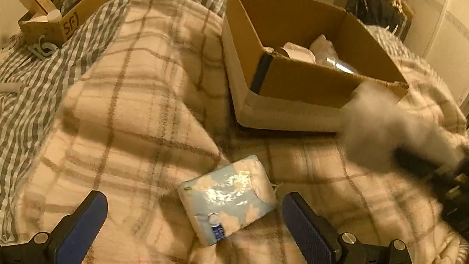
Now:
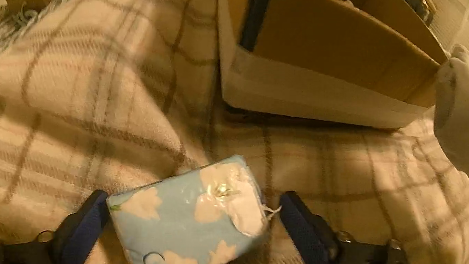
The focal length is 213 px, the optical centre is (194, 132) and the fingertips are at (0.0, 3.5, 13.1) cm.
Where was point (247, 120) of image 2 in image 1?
[252, 135]
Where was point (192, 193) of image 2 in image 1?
[231, 177]
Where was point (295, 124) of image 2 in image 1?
[286, 135]
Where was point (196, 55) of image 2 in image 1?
[213, 91]
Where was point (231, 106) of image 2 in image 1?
[242, 126]
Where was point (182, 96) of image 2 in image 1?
[210, 121]
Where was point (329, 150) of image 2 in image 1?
[310, 151]
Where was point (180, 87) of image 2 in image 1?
[208, 115]
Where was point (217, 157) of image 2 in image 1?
[236, 160]
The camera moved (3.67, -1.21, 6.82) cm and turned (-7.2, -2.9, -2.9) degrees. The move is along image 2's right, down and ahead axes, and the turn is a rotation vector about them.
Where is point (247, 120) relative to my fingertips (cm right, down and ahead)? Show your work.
Same point in image 1: (252, 135)
Lens distortion: too large to triangulate
Depth by eye ≈ 15.3 cm
Right of the camera = (x - centre x) * depth / focal length = (247 - 194) * 15.3 / 213 = 3.8 cm
Down from the camera = (y - centre y) * depth / focal length = (120 - 132) * 15.3 / 213 = -0.9 cm
Offset = (right, down, depth) - fingertips = (3.8, -0.9, 15.3) - (0.0, 3.5, 13.1) = (3.8, -4.4, 2.2) cm
Is that point where the fingertips would close? no
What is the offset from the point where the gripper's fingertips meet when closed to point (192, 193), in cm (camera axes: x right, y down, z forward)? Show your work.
Same point in image 1: (231, 177)
Lens distortion: small
With the camera's turn undone = (231, 177) rotated by (7.2, 2.9, 2.9) degrees = (240, 152)
Parallax in x = 240 - 192 = 48 px
Pixels from centre = 240 - 194 = 46 px
Depth = (focal length * move right - pixels from centre * move ahead) / parallax = (213 * 3.67 - 46 * 6.82) / 48 = (781.71 - 313.72) / 48 = 467.99 / 48 = 9.7 cm
Right of the camera = (x - centre x) * depth / focal length = (192 - 194) * 9.7 / 213 = -0.1 cm
Down from the camera = (y - centre y) * depth / focal length = (193 - 132) * 9.7 / 213 = 2.8 cm
Offset = (right, down, depth) - fingertips = (-0.1, 2.8, 9.7) - (0.0, 3.5, 13.1) = (-0.1, -0.7, -3.4) cm
Is that point where the fingertips would close? maybe
